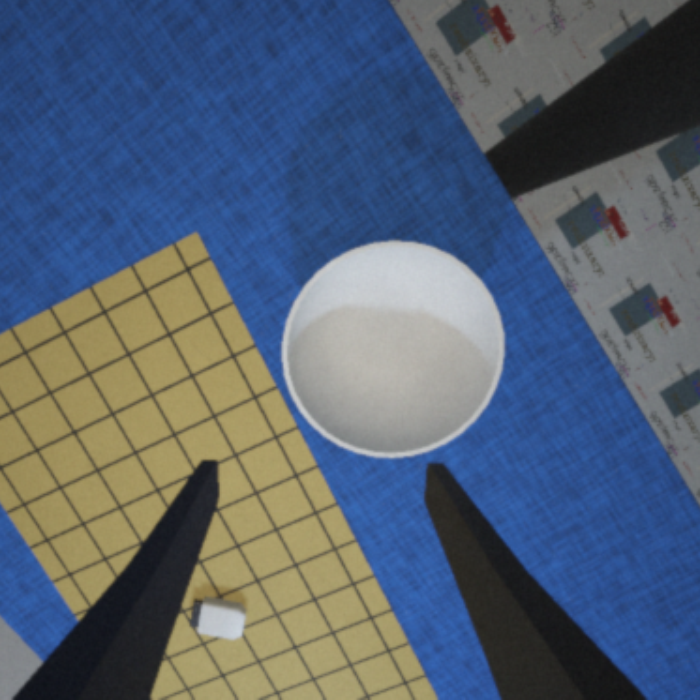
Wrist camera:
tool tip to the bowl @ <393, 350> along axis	143 mm
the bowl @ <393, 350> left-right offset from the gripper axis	right: 54 mm
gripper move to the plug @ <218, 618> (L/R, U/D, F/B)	left: 81 mm, down: 207 mm and forward: 130 mm
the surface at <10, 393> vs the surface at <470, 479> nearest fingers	the surface at <470, 479>
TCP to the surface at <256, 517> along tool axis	142 mm
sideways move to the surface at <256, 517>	left: 50 mm
